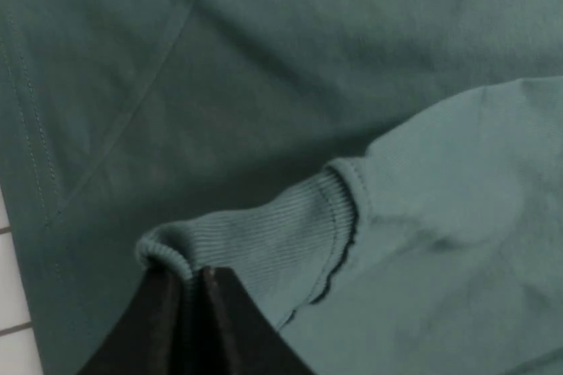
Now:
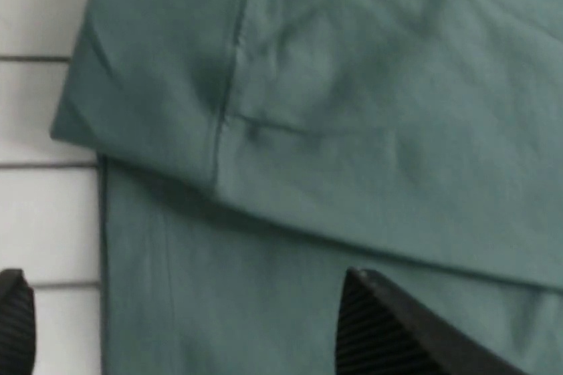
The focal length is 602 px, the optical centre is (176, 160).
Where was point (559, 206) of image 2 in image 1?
out of view
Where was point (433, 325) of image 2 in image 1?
on the gripper
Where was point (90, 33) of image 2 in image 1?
out of view
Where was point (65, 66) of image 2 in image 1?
out of view
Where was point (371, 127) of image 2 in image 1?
out of view
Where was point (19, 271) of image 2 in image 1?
on the gripper
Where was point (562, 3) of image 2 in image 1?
out of view
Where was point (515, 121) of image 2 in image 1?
out of view
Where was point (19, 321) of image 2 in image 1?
on the gripper
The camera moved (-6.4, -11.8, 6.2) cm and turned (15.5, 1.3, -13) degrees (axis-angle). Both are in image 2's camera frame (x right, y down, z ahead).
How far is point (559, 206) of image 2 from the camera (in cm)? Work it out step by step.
In image 1: out of view, so can't triangulate
Depth ≈ 23.4 cm
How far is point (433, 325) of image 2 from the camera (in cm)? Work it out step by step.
In image 1: it moves with the camera, so can't triangulate
Depth ≈ 9.2 cm
